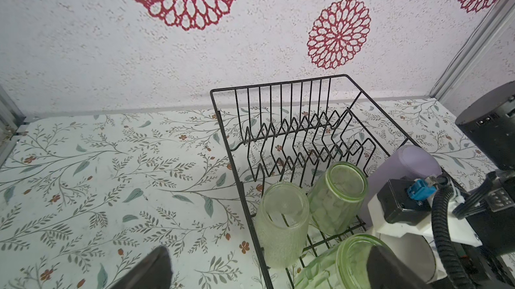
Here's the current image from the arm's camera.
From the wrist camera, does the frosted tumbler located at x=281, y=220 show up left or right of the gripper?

To grasp the frosted tumbler located at x=281, y=220, the jaws have to slide right.

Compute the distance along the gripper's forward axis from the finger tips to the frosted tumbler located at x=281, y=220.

The approach depth from the fingertips to the frosted tumbler located at x=281, y=220 is about 11.8 cm.

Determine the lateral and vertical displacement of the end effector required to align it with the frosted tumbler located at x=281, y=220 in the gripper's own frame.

The sideways and vertical offset from the gripper's axis to the frosted tumbler located at x=281, y=220 is 1.2 cm to the right and 10.5 cm down.

